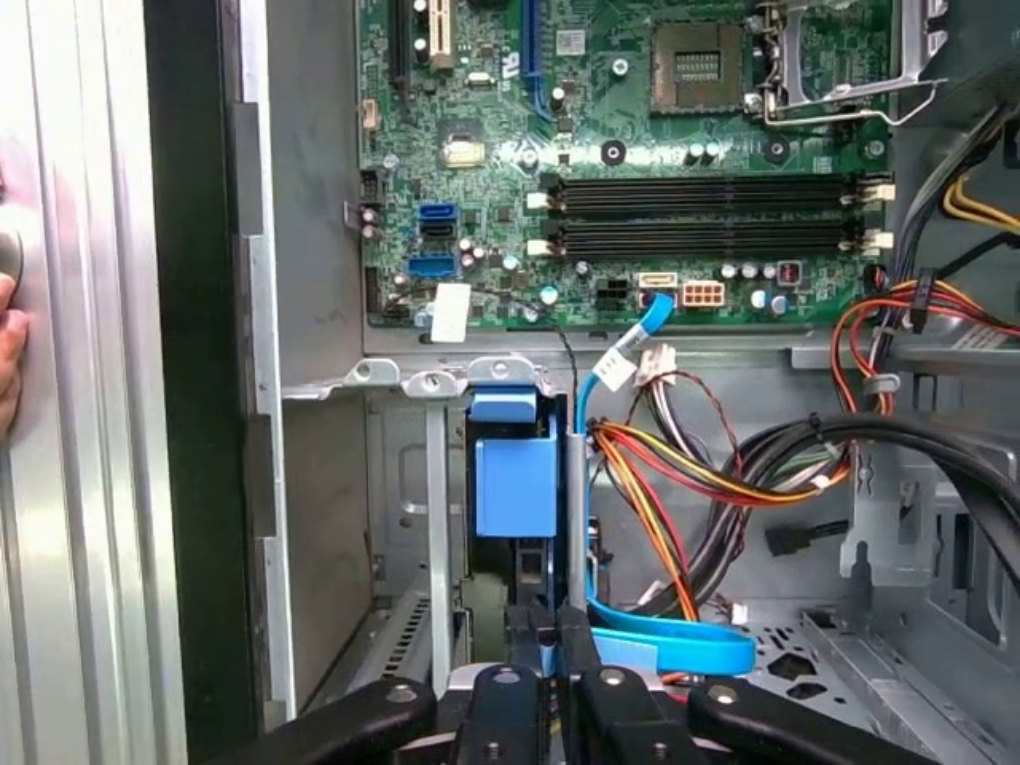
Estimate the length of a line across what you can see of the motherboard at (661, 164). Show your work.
True span ≈ 24.4 cm
Opposite edges: (362, 164), (890, 164)
Apparent span = 890 - 362 = 528 px
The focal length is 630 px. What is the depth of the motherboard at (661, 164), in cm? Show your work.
Distance from the camera = focal length * true span / apparent span = 630 * 24.4 / 528 = 29.1 cm
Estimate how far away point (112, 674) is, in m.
0.352
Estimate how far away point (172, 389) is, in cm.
15.3
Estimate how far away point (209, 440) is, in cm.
15.4
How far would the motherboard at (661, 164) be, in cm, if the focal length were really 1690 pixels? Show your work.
Distance from the camera = focal length * true span / apparent span = 1690 * 24.4 / 528 = 78.1 cm
